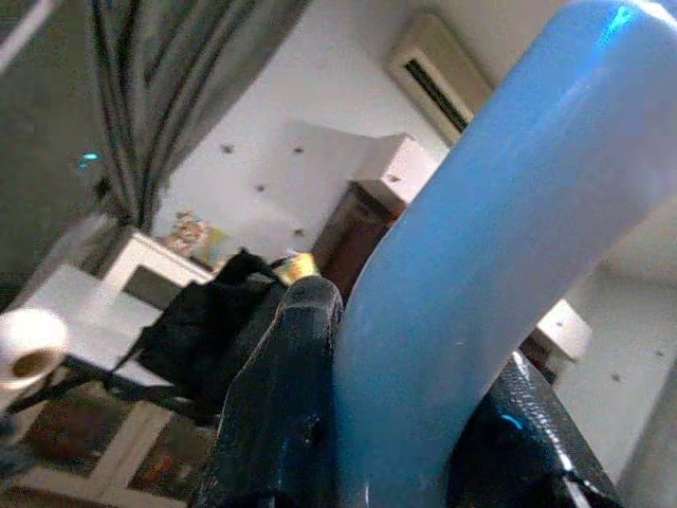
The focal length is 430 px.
The distance between the lens and the point at [133, 363] is 81.0 cm.
Seen from the camera, the point at [344, 361] lies at a depth of 6.3 cm.
Between the point at [340, 492] and the point at [166, 354], the one that comes first in depth is the point at [340, 492].
From the viewpoint of this photo, the point at [359, 424] is 6.2 cm away.
Comparing how far the point at [346, 493] and the point at [274, 267] are from the camera, the nearer is the point at [346, 493].
